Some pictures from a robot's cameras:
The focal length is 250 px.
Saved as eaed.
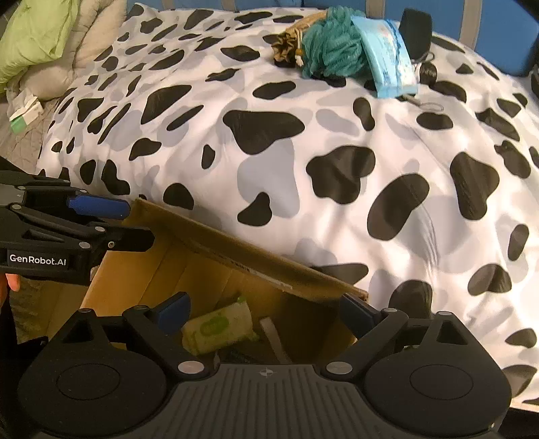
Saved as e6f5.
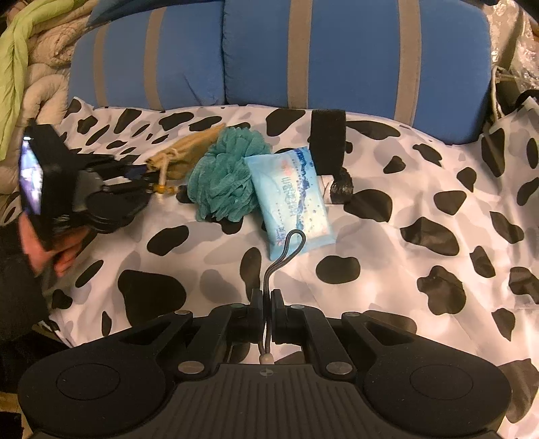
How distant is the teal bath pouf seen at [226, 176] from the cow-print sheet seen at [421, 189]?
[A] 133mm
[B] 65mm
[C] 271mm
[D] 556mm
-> C
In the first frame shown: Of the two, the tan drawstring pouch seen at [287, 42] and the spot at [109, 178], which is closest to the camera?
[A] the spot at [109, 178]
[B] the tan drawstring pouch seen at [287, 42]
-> B
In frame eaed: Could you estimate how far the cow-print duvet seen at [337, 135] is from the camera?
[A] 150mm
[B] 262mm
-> B
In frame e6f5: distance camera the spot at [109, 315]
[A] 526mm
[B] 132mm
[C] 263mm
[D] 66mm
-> C
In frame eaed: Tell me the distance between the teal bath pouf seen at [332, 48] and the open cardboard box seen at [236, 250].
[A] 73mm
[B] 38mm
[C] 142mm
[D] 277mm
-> D
